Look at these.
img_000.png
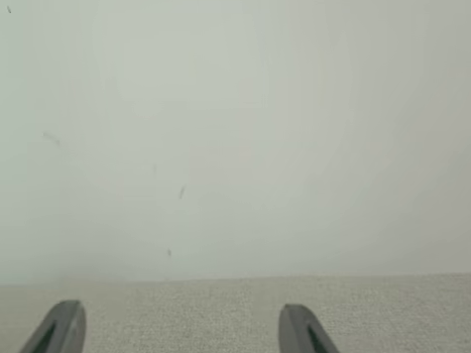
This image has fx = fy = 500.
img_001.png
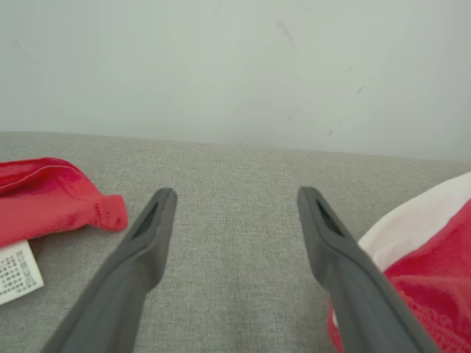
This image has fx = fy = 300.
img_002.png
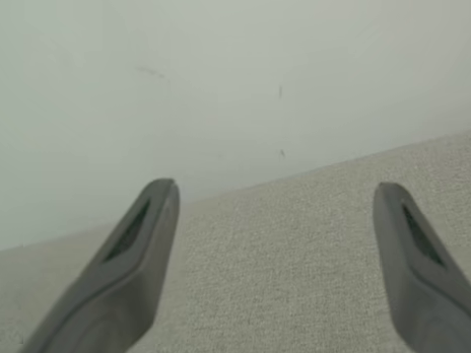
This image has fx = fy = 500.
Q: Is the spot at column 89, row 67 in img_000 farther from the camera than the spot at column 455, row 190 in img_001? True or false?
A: true
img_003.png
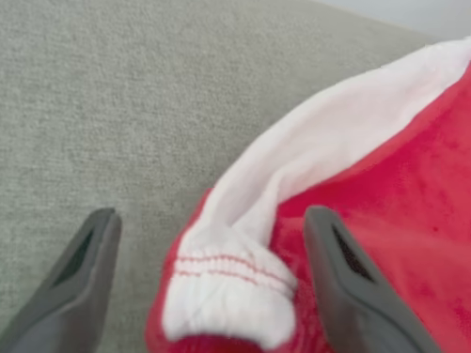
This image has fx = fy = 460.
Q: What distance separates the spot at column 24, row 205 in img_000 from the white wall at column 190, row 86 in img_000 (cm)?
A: 29.0 cm
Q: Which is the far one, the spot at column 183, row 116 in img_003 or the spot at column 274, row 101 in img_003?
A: the spot at column 274, row 101 in img_003
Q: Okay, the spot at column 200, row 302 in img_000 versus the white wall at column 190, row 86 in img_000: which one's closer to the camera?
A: the spot at column 200, row 302 in img_000
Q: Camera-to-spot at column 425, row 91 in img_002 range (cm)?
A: 63.3 cm
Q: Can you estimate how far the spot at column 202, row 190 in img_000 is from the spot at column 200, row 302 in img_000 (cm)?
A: 29.0 cm
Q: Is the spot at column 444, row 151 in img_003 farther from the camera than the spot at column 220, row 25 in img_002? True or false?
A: false
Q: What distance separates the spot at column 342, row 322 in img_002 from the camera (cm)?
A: 26.1 cm
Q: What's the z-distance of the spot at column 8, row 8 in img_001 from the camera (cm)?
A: 43.6 cm
